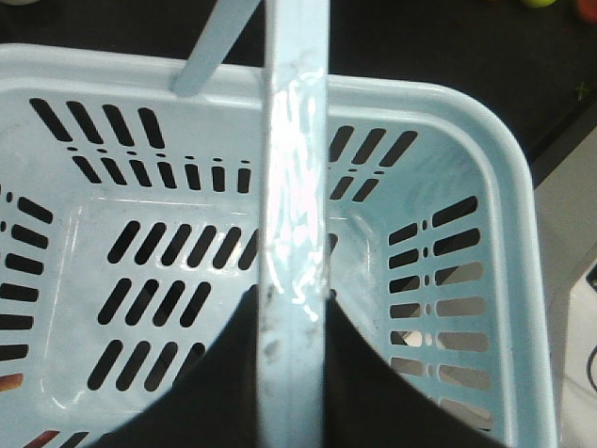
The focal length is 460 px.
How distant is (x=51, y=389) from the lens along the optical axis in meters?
0.29

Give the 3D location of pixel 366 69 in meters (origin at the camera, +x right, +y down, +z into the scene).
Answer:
(0.095, -0.217, 0.648)

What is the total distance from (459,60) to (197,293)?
0.56 metres

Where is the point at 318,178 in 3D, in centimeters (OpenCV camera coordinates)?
(0.4, -0.9, 9.6)

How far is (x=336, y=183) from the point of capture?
0.30m

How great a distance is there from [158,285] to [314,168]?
0.24 meters

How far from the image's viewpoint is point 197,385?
0.07 metres

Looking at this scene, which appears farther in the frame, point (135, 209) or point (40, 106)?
point (135, 209)

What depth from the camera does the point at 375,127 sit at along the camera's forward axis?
0.23 meters

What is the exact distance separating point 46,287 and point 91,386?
2.70 inches

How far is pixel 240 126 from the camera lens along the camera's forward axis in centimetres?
23.1

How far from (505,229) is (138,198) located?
231 mm

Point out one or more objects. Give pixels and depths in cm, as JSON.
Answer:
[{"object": "basket", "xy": [485, 167], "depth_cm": 21.7}]

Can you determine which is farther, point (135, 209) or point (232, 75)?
point (135, 209)

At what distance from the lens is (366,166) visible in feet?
0.90

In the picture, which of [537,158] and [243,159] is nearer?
[243,159]

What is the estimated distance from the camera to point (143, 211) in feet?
1.06

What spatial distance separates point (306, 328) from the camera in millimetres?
89
